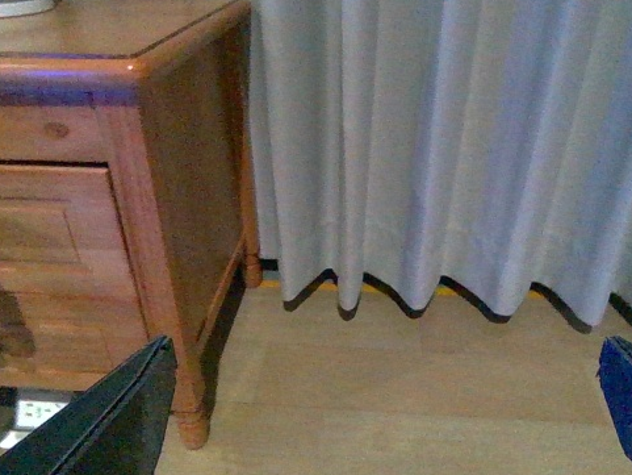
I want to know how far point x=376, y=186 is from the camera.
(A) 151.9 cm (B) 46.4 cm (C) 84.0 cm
C
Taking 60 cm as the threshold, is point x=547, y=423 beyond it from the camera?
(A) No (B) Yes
B
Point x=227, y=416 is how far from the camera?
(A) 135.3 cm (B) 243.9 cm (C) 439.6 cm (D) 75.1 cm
D
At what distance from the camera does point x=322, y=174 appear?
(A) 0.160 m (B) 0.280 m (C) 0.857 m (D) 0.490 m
C
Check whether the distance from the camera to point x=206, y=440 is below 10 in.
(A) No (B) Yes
A
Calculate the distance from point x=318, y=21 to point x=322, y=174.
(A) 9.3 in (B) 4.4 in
A
